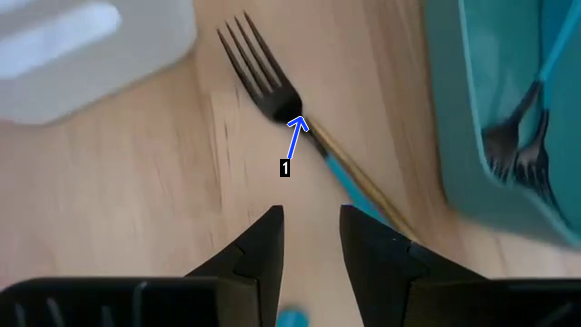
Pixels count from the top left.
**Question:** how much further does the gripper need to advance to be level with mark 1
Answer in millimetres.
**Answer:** 81 mm forward.

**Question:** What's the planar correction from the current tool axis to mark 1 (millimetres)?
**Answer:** 3 mm left and 20 mm up, roughly.

